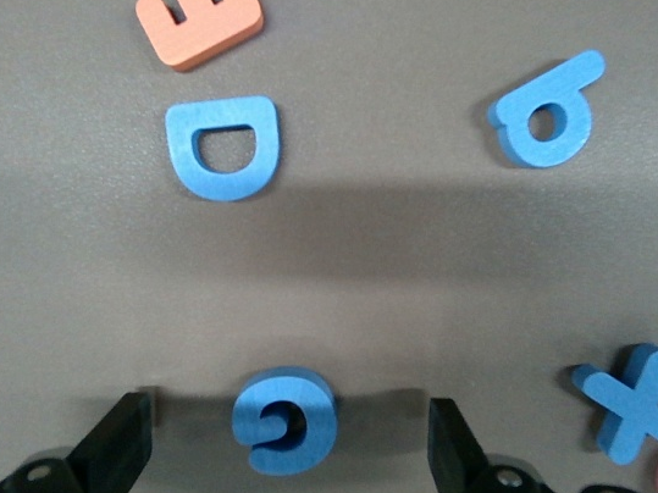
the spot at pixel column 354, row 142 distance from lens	14.1 cm
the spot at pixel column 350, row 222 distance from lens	14.3 cm
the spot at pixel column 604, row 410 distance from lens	15.4 cm
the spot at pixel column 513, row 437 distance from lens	15.4 cm
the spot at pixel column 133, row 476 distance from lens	13.6 cm
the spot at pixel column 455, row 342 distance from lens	14.9 cm
